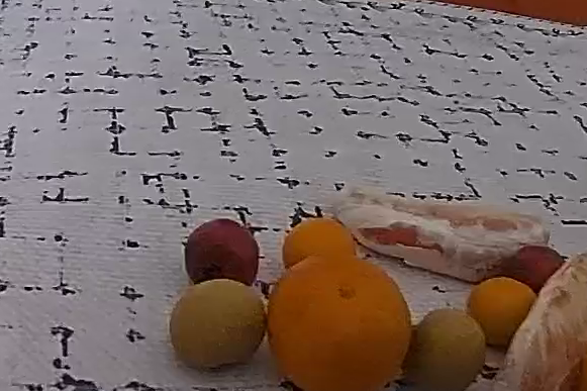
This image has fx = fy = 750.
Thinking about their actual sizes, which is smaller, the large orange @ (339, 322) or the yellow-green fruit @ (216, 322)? The yellow-green fruit
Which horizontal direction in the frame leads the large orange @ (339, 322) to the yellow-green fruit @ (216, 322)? Left
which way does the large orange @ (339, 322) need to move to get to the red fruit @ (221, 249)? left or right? Left
